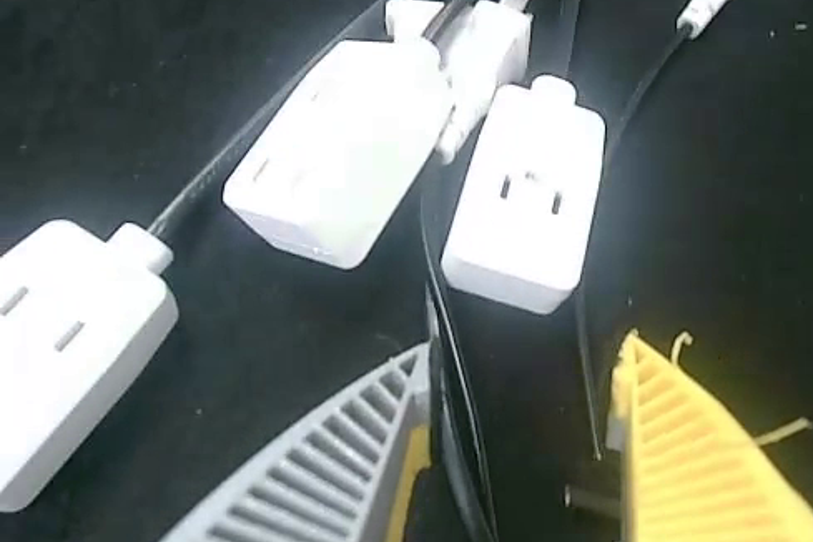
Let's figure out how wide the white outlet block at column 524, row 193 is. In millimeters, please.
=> Approximately 30 millimeters.
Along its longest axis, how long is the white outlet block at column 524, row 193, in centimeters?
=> It measures roughly 5.8 centimeters.
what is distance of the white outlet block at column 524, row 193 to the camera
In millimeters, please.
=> Looks like 171 millimeters.
